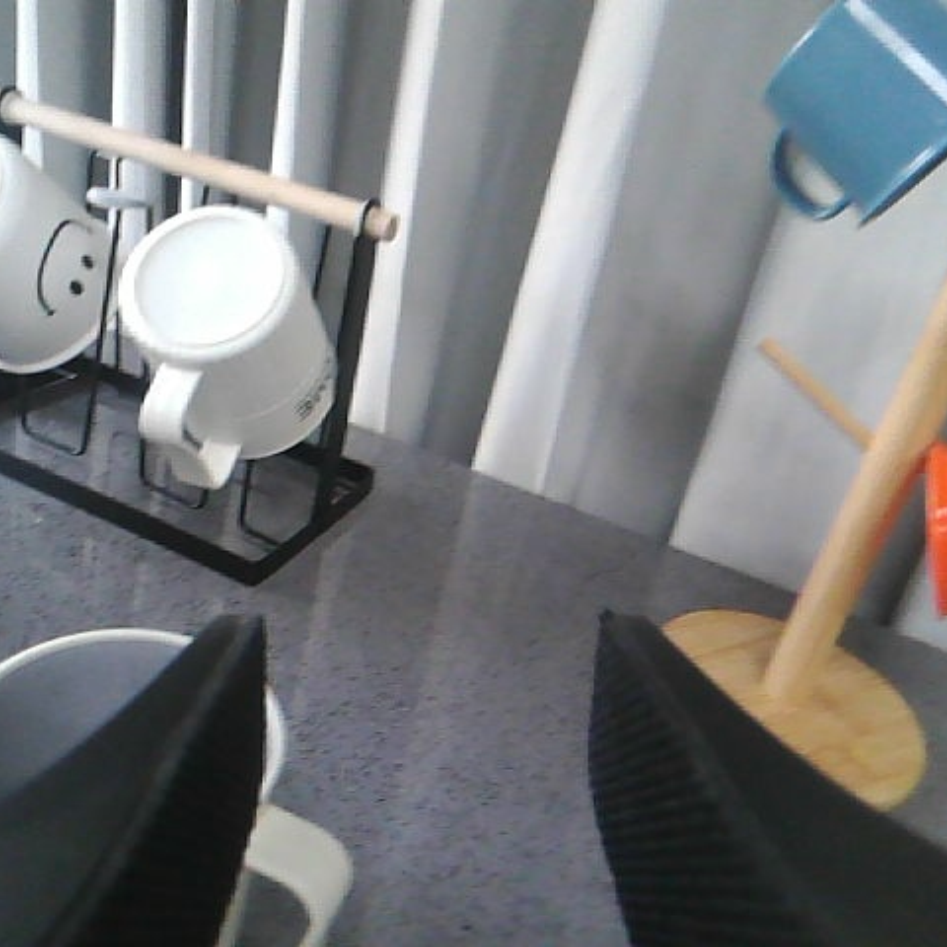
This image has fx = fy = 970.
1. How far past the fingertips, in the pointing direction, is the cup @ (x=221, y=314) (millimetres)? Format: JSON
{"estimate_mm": 304}
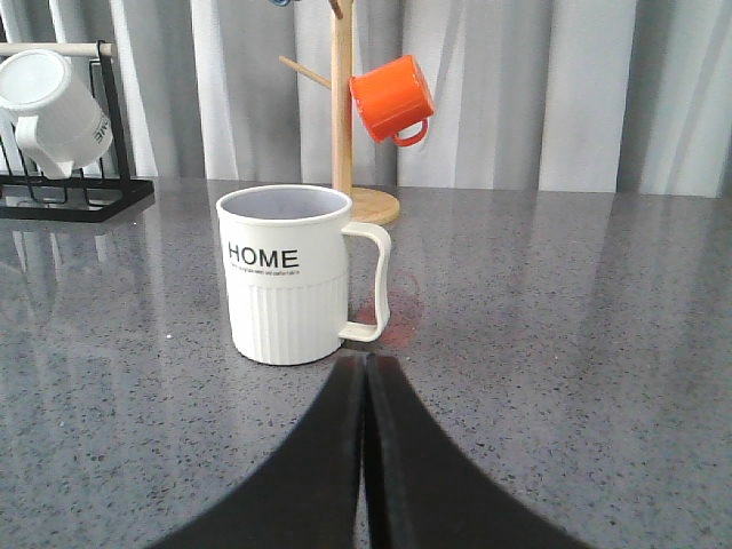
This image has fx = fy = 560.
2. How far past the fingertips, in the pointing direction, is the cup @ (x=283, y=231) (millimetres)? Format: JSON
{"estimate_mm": 199}
